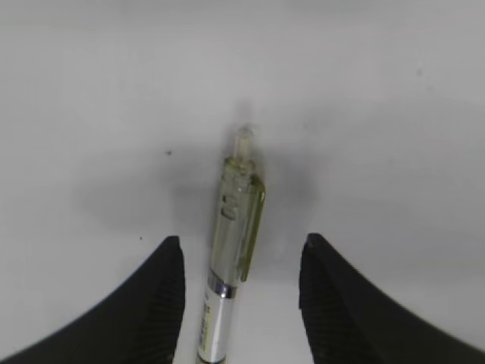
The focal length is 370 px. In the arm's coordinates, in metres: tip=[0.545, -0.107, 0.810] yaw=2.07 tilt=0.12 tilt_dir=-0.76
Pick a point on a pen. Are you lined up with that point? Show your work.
Pen: at (239, 205)
Where the gripper would land: (242, 227)
Gap right in the picture ≈ -0.002 m
Gap up in the picture ≈ 0.009 m
Picture right, in the arm's axes = (cos(yaw), sin(yaw)) = (cos(2.07), sin(2.07)) = (-0.479, 0.878)
Picture up, in the arm's axes = (-sin(yaw), cos(yaw)) = (-0.878, -0.479)
Move = gap right * picture right + gap up * picture up = -0.002 * (-0.479, 0.878) + 0.009 * (-0.878, -0.479) = (-0.007, -0.006) m
Target = tip + move = (0.545, -0.107) + (-0.007, -0.006) = (0.538, -0.113) m
Length of the move = sqrt((-0.007)^2 + (-0.006)^2) = 0.009 m
Lined up (within 0.02 m)? 0.009 < 0.02, so yes
